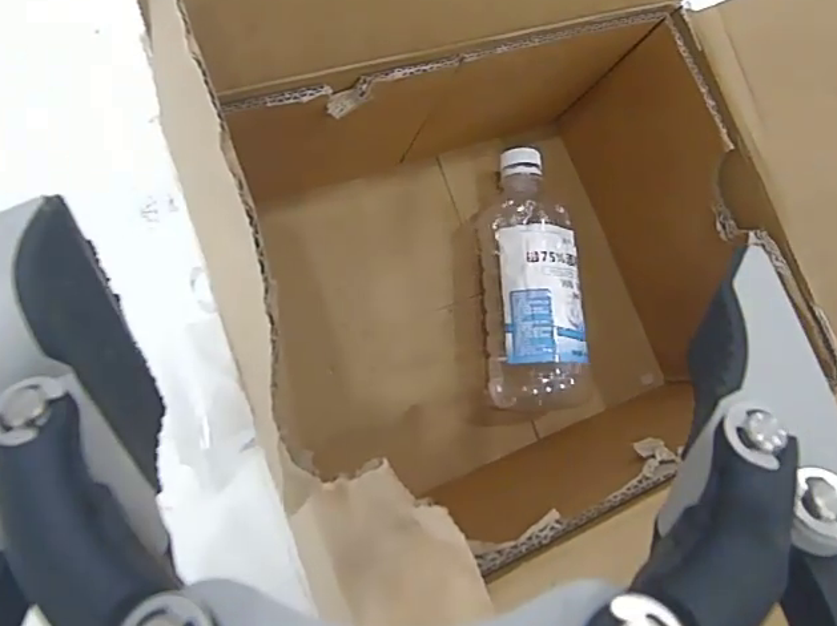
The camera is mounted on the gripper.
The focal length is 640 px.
To grasp the bottle at [534, 314], what opening width is needed (centimetres)? Approx. 5.8cm
How long would the bottle at [534, 314] be if I held it up to a ruler (centimetres)? Approx. 17.2cm
How far does the camera sit from the bottle at [534, 314] (centimetres)? Approx. 38.3cm
